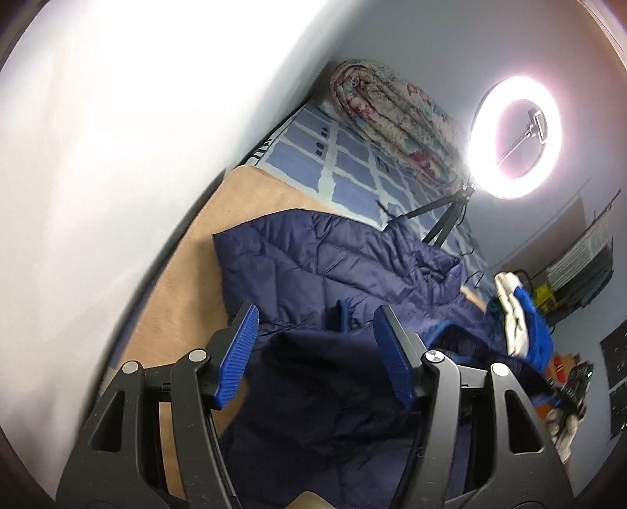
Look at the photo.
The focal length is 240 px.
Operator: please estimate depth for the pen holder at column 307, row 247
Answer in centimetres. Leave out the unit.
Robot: not in view
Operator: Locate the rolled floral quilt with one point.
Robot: column 392, row 113
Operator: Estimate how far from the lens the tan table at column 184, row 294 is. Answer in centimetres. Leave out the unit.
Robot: 18.2
